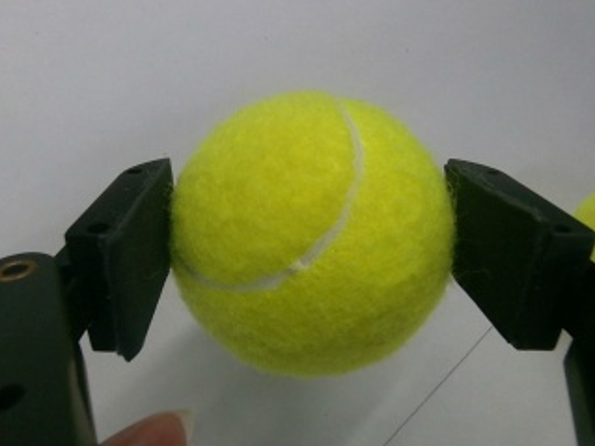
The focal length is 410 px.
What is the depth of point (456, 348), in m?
0.164
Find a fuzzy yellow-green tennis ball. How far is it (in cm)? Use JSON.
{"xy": [314, 230], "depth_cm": 8.0}
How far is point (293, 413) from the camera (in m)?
0.147
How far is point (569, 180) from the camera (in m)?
0.213
